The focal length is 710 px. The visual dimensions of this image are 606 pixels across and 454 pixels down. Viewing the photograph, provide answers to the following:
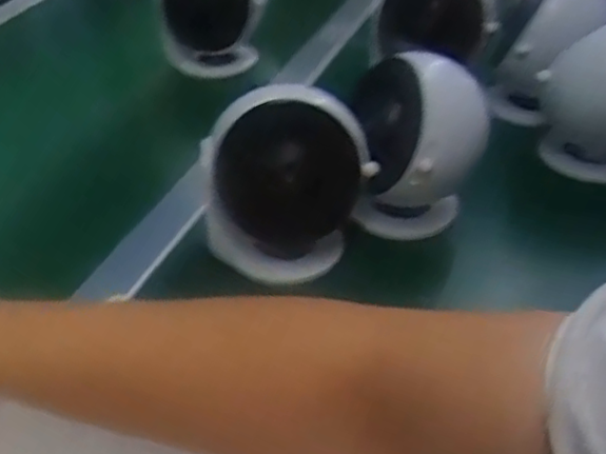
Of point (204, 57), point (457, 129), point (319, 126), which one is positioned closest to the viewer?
point (319, 126)

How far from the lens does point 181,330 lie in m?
0.316

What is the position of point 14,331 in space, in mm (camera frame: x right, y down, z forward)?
(-133, 48, 322)

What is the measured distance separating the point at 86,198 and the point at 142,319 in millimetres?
1321

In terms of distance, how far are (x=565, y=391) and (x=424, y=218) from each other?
30.8cm

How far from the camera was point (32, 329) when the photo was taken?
32.2cm

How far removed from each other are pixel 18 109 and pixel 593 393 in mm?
1353

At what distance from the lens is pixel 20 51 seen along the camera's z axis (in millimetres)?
1342

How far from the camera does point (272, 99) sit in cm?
46.8

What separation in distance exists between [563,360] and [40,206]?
4.657 ft

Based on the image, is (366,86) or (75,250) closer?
(366,86)

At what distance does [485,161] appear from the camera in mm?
585

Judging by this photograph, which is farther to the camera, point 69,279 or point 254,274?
point 69,279

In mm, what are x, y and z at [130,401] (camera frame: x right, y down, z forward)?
(-77, 78, 312)

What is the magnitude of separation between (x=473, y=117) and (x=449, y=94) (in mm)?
24

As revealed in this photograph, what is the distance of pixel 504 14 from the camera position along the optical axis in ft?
2.096

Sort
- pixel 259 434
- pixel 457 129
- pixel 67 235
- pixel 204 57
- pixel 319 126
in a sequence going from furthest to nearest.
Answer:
pixel 67 235 > pixel 204 57 > pixel 457 129 > pixel 319 126 > pixel 259 434

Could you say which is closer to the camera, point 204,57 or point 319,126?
point 319,126

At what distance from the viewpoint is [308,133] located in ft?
1.515

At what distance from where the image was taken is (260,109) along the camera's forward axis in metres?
0.459

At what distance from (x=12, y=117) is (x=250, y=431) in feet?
4.092

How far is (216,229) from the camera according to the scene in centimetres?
49.4

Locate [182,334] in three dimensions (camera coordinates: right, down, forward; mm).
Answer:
(-54, 48, 315)
